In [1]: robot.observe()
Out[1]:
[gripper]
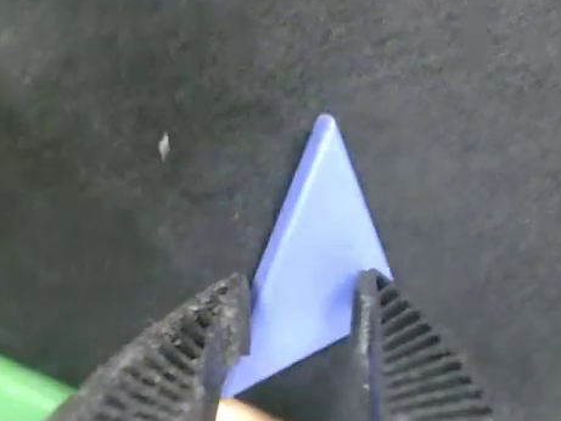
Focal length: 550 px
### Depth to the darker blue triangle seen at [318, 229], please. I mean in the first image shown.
About 0.121 m from the camera.

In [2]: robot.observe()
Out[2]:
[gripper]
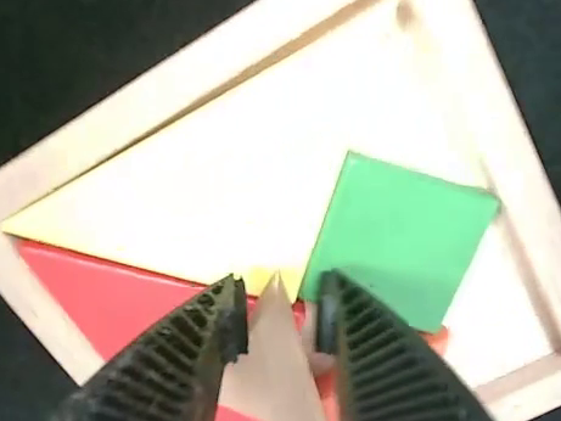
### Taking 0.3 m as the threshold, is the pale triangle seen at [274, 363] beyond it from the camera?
No

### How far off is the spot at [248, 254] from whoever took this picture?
The depth is 0.132 m.

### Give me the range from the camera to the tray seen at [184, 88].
Around 0.121 m.

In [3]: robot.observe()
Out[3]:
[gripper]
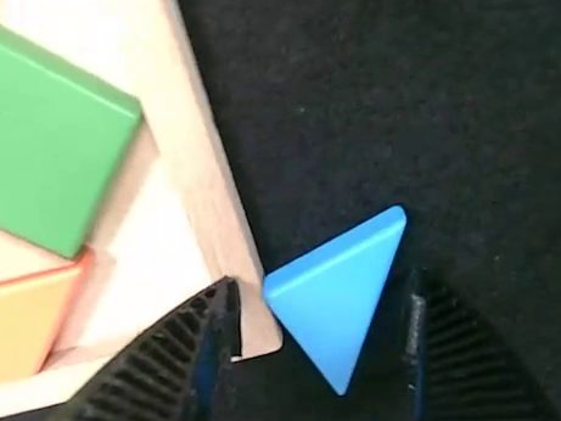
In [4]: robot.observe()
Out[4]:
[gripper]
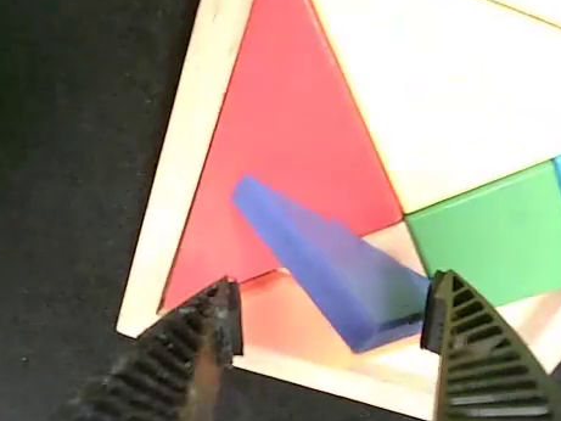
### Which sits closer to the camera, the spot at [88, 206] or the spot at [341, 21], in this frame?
The closer one is the spot at [341, 21].

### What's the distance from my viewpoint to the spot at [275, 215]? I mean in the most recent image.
The depth is 0.132 m.

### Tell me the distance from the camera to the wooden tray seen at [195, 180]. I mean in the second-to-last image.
0.117 m from the camera.

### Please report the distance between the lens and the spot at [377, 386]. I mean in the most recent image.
About 0.171 m.

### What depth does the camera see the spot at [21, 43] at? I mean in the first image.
It's roughly 0.111 m from the lens.

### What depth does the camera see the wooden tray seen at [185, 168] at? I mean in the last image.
I'd say 0.137 m.

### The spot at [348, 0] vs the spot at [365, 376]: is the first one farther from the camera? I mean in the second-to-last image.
No

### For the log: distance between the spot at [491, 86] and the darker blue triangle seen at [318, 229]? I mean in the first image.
approx 0.055 m

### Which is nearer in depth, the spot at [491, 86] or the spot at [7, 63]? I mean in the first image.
The spot at [7, 63], by the look of it.

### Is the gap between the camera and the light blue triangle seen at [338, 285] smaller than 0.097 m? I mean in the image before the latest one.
No

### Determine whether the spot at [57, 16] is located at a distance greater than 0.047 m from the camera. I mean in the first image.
Yes

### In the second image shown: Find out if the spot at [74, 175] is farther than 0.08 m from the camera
Yes

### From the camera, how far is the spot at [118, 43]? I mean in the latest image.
Approximately 0.126 m.

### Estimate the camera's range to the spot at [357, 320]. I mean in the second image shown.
Approximately 0.110 m.

